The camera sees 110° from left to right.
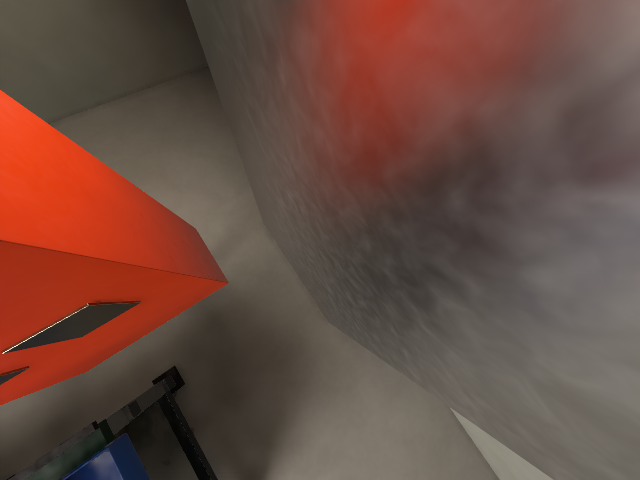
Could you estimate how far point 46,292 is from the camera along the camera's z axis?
41.2 centimetres

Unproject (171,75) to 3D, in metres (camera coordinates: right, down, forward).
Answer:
(-1.672, -1.852, 2.528)

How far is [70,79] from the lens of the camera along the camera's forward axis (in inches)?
81.67

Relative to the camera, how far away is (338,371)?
82.52 inches

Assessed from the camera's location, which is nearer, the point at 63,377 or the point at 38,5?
the point at 63,377

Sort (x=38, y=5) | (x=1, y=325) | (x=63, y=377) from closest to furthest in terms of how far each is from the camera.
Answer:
1. (x=1, y=325)
2. (x=63, y=377)
3. (x=38, y=5)

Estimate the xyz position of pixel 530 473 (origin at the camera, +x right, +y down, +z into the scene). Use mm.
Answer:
(1413, 1567, 1507)

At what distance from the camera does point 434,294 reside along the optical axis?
333 mm

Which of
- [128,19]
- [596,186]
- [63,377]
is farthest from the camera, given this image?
[128,19]

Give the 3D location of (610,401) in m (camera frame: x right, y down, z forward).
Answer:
(0.249, 0.138, 0.192)

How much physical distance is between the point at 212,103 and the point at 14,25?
1.37 m

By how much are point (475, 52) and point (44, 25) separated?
10.288ft

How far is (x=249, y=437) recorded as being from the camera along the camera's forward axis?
1.88 metres

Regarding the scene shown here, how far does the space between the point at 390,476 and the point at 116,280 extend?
2668 mm

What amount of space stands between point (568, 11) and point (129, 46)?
326.5cm

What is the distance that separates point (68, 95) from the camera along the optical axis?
2.16 meters

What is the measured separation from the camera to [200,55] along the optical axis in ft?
8.29

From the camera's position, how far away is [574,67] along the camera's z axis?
0.370ft

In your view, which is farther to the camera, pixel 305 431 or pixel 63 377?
pixel 305 431

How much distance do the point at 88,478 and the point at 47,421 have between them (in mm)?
1253

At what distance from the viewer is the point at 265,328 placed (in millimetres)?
2095

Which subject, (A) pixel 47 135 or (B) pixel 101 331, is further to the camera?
(B) pixel 101 331

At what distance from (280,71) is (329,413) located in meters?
2.46
